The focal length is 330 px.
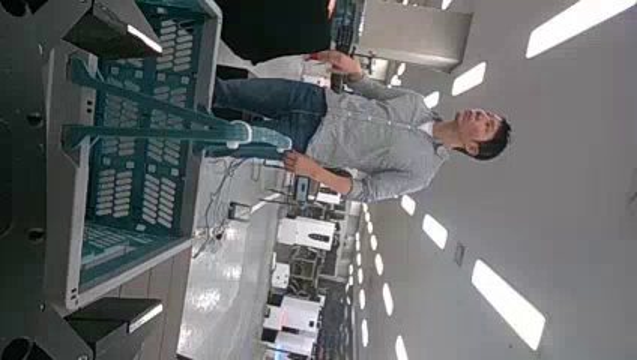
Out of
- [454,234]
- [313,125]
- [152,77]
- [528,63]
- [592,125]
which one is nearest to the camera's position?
[152,77]

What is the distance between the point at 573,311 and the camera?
84.41 inches

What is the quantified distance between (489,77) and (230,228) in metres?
3.699

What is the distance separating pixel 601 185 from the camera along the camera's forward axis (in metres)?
2.113

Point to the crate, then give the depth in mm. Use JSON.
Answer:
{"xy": [143, 225], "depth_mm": 428}

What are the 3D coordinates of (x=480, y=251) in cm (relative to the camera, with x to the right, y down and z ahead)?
(172.6, 73.4, 351.4)

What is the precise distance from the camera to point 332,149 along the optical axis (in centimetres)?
152.8

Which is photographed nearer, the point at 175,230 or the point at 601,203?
the point at 175,230

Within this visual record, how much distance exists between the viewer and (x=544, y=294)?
2.428 meters

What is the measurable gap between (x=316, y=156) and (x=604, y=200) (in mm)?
1924

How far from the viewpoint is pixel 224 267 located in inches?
136.43

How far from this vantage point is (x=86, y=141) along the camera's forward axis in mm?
225

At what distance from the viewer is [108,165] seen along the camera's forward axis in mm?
426

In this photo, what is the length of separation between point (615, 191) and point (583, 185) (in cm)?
24.9

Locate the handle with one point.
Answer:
[166,132]

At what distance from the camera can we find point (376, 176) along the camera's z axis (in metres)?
1.528

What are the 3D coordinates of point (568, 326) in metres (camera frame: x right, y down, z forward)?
(1.656, 0.955, 2.158)

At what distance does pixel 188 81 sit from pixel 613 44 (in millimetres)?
3009

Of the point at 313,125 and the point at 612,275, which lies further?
the point at 612,275
